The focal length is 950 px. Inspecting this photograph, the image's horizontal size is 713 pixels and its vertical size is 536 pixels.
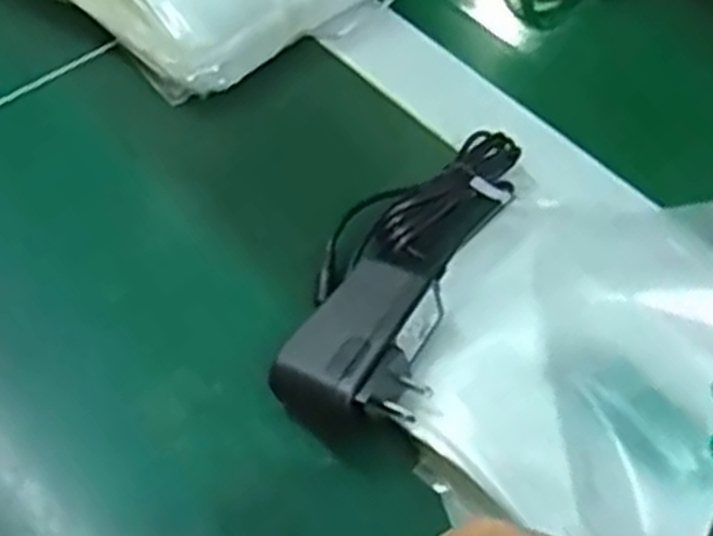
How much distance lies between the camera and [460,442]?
38.3 cm

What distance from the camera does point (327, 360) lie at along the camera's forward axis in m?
0.377

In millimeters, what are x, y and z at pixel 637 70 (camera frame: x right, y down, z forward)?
(209, -148, 724)

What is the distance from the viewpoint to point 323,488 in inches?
14.83

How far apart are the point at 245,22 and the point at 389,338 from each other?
20.5cm

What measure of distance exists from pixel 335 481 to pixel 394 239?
0.118m

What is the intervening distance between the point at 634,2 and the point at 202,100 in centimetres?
36.1

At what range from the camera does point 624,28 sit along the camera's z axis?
0.713 metres

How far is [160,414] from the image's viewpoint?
393 millimetres

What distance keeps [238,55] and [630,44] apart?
349 mm

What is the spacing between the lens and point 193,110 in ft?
1.643

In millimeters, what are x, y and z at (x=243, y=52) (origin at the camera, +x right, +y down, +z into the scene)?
(-60, -113, 497)

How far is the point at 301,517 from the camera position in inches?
14.49

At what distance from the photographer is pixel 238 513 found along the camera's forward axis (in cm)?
36.5

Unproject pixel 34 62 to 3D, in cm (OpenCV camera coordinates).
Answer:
(-17.2, -11.0, 49.9)

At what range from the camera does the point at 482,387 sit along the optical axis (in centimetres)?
39.8
